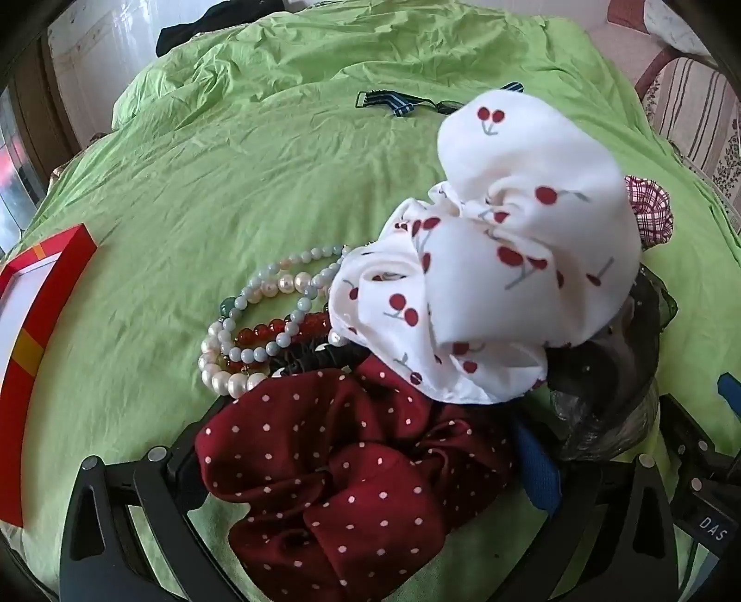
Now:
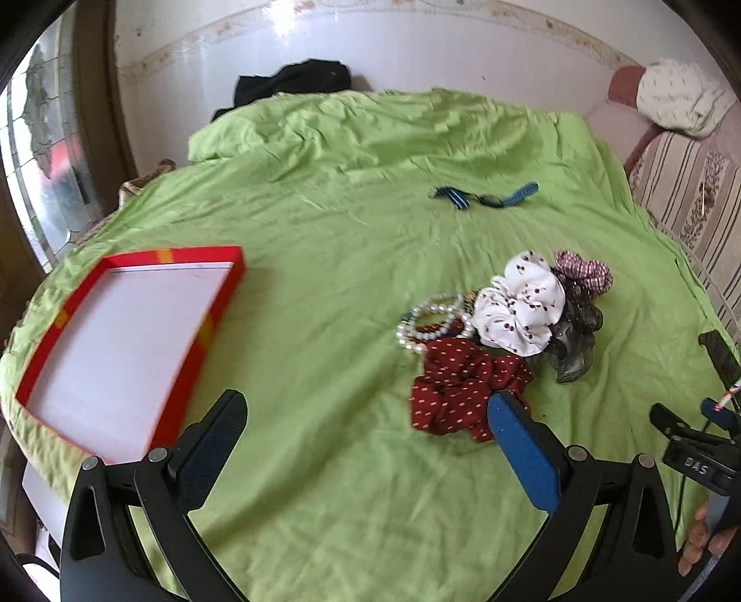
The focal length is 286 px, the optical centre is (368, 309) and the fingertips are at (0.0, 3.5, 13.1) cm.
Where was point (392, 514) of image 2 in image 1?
out of view
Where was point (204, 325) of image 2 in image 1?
[20, 347]
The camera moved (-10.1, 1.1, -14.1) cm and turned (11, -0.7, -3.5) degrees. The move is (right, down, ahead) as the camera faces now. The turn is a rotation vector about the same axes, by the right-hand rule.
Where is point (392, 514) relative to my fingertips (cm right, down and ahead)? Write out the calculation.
Same point in image 1: out of view, so can't triangulate
Depth by eye ~ 13.8 cm
Right of the camera ~ 1.4 cm
Down from the camera ~ 12.2 cm
From the fingertips = (right, down, depth) - fingertips = (1.4, 12.2, 13.8) - (0.0, 3.5, 13.1) = (1.4, 8.7, 0.7) cm
Would closing now pinch that exact spot? no
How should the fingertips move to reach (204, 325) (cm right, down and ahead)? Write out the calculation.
Same point in image 1: (20, 347)
Lens distortion: too large to triangulate
Depth by eye ~ 21.9 cm
Right of the camera ~ -14.3 cm
Down from the camera ~ 1.4 cm
From the fingertips = (right, down, depth) - fingertips = (-14.3, 1.4, 21.9) - (0.0, 3.5, 13.1) = (-14.3, -2.1, 8.8) cm
Would closing now pinch that exact spot? no
